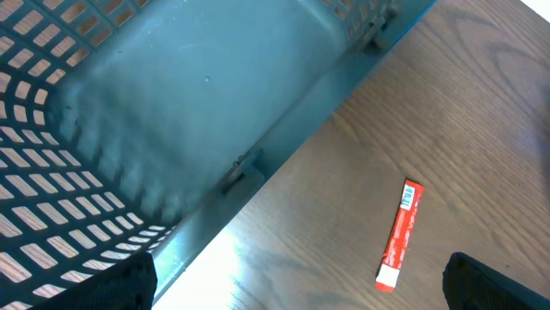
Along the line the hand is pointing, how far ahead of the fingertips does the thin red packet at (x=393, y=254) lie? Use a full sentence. The forward offset of the thin red packet at (x=393, y=254) from the gripper's fingertips along the approach axis is 0.254 metres.
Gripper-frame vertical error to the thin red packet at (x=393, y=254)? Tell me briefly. Go 0.232 metres down.
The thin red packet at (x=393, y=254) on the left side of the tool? No
